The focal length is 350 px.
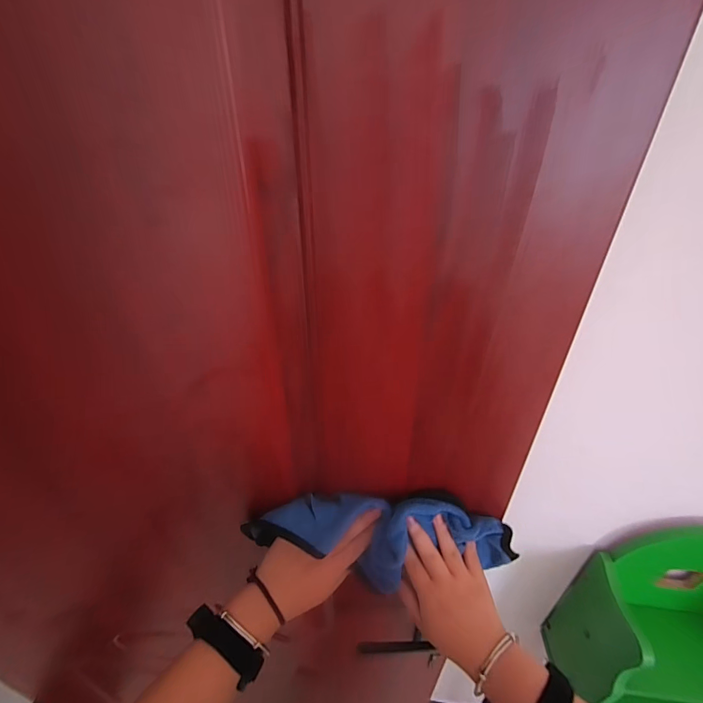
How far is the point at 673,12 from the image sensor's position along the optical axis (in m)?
0.164

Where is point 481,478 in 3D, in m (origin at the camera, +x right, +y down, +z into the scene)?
(0.128, 0.125, 0.344)

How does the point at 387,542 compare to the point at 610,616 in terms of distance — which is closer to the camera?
the point at 387,542

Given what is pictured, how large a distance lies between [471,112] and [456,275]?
0.090 meters

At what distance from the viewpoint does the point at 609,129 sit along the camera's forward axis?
0.622ft

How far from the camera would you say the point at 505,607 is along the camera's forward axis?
1.122 metres

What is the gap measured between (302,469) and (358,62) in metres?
0.317

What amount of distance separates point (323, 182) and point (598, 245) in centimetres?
17.8

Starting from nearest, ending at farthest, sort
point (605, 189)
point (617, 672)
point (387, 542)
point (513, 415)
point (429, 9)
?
point (429, 9) → point (605, 189) → point (513, 415) → point (387, 542) → point (617, 672)

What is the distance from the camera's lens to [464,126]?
7.50 inches

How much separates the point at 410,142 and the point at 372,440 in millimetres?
234

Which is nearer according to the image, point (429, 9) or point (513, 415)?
point (429, 9)

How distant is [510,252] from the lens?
22.5 centimetres

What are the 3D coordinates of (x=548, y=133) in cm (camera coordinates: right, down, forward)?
(10.8, -11.9, 19.1)

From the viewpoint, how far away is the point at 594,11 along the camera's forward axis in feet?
0.539

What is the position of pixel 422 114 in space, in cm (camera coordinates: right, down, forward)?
(3.8, -12.7, 18.7)

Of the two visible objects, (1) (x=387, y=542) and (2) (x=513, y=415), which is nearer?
(2) (x=513, y=415)

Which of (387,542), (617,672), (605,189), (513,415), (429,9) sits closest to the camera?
(429,9)

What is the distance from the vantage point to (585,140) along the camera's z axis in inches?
7.61

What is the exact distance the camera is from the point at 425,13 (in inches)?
6.47

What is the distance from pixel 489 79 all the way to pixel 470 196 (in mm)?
55

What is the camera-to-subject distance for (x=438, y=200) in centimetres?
21.0

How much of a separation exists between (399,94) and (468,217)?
0.253 ft
